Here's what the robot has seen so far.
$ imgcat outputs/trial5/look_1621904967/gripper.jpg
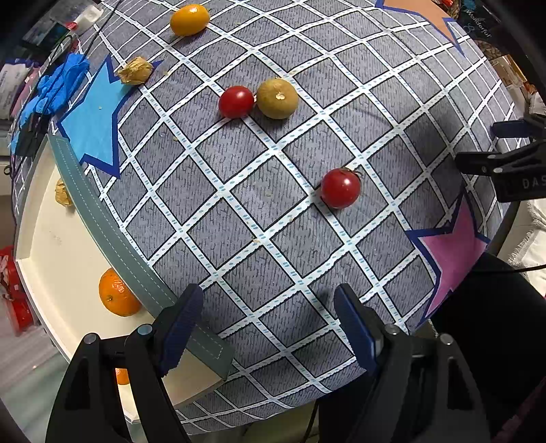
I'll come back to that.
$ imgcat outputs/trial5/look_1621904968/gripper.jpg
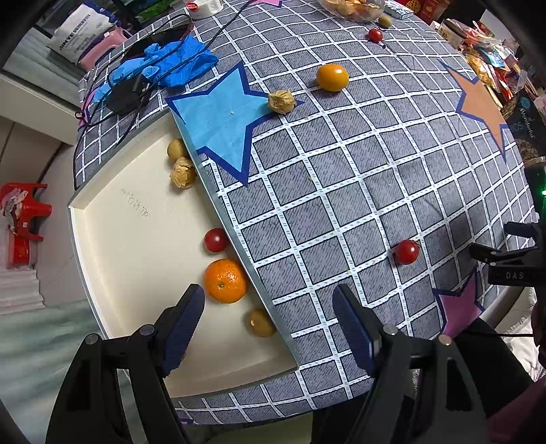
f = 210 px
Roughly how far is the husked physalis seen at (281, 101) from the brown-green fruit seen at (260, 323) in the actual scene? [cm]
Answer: around 19.7 centimetres
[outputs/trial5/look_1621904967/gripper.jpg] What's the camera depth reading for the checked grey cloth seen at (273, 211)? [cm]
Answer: around 13.1 centimetres
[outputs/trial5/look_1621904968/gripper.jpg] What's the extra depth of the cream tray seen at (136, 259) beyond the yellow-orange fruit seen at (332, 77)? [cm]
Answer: around 3.7 centimetres
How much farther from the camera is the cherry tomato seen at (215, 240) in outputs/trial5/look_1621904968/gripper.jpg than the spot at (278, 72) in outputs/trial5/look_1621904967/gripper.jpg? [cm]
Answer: 5.3 centimetres
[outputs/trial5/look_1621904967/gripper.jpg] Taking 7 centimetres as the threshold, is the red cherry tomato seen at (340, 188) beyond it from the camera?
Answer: yes
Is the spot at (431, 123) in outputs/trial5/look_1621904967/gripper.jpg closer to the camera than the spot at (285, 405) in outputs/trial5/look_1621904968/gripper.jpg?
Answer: yes
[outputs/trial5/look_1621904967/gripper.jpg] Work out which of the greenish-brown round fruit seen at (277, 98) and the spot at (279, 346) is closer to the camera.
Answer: the greenish-brown round fruit seen at (277, 98)
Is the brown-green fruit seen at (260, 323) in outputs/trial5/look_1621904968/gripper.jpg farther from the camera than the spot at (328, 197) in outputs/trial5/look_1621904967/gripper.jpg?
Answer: yes
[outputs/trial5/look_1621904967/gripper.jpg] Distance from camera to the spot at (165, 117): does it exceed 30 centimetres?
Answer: no
